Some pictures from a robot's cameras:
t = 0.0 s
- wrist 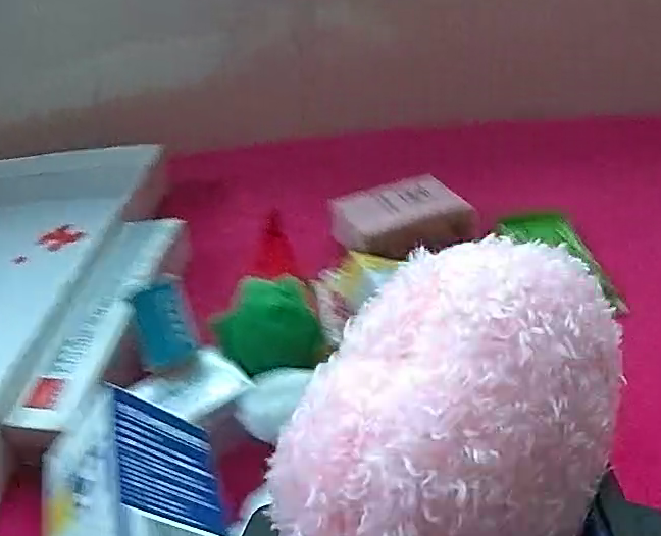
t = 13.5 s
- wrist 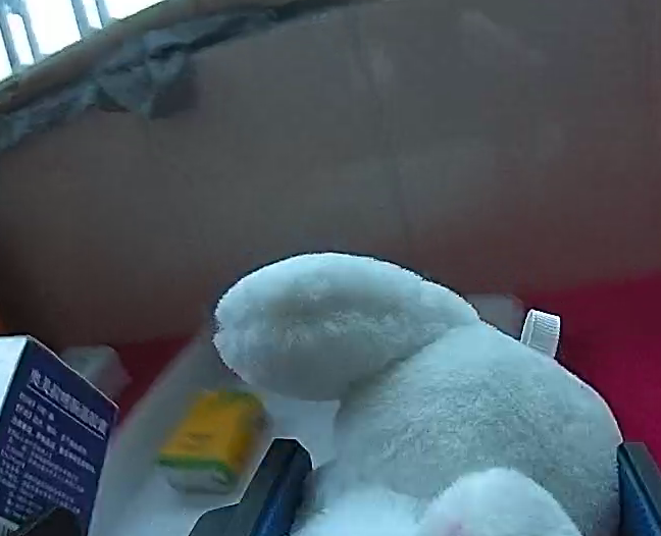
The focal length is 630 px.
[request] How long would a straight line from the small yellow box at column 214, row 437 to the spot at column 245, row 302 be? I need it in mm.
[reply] 297mm
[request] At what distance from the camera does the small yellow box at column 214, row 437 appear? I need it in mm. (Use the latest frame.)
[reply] 388mm
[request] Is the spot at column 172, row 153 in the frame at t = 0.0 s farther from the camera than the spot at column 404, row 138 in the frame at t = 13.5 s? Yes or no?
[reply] yes
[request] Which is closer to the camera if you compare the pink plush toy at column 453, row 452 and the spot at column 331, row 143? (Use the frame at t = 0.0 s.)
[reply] the pink plush toy at column 453, row 452
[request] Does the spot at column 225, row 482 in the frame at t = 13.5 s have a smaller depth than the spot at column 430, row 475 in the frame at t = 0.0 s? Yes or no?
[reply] no
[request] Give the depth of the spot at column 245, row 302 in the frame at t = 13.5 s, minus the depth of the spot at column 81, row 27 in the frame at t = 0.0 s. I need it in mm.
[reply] -348mm
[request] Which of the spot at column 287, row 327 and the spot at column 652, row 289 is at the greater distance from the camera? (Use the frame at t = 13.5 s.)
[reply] the spot at column 652, row 289
